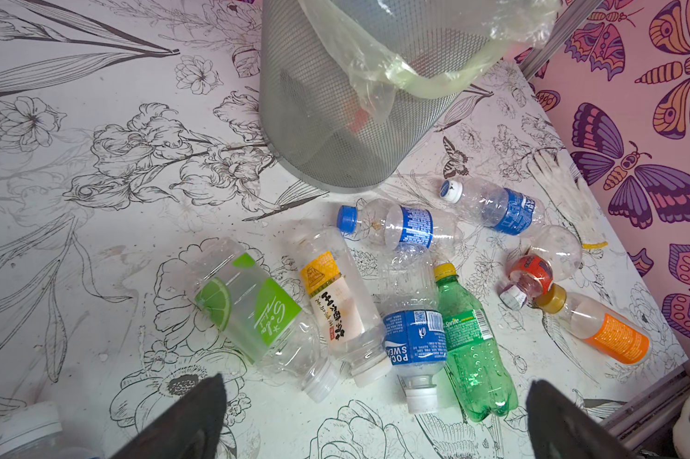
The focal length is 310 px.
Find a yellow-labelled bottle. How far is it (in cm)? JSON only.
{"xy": [585, 317], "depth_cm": 44.3}
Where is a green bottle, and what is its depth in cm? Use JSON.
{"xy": [477, 373], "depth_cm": 32.9}
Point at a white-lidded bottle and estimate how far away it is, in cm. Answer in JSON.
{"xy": [338, 292], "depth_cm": 31.0}
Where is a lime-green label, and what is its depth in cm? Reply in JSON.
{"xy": [468, 331], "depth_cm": 34.5}
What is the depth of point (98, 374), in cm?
25.4
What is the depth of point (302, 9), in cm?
23.2
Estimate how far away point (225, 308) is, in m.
0.262
